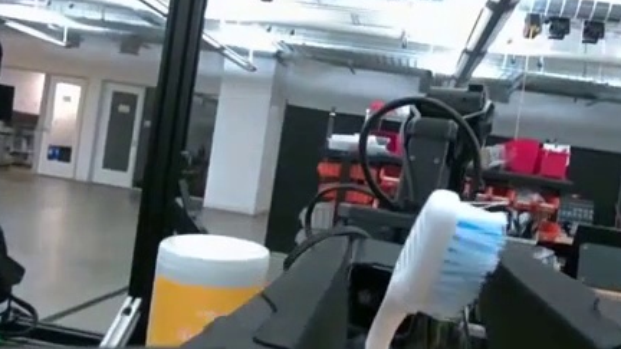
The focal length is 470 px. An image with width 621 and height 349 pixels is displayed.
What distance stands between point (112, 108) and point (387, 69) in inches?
122.28

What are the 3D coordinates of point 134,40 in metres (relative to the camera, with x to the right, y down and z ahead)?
(-1.930, -1.486, 5.389)

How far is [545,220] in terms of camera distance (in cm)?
200.1

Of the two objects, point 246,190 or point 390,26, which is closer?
point 390,26

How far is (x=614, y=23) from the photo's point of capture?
361.3 cm

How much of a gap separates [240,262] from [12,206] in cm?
556.0

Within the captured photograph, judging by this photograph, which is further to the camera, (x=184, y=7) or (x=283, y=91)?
(x=283, y=91)

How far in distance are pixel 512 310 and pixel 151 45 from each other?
5.755 meters

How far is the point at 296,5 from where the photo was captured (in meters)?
4.651

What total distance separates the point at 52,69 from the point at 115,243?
243.8cm

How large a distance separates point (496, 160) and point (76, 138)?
4824mm

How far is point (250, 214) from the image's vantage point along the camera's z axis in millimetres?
5447

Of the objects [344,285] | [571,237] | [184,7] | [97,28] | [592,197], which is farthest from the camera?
[97,28]

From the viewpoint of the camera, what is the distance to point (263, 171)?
5414mm

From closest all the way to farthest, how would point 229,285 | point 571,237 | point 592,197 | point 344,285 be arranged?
point 344,285
point 229,285
point 571,237
point 592,197

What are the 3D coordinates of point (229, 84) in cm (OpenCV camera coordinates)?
(-91.8, -105.0, 551.5)

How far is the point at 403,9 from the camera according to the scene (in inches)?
166.75

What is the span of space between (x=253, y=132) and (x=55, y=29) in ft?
8.015

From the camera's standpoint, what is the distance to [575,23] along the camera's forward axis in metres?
3.948

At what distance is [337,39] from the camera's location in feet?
15.988

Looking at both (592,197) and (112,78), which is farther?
(112,78)

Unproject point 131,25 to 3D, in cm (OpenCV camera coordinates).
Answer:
(-194.0, -164.3, 532.9)

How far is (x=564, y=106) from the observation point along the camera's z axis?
180.17 inches
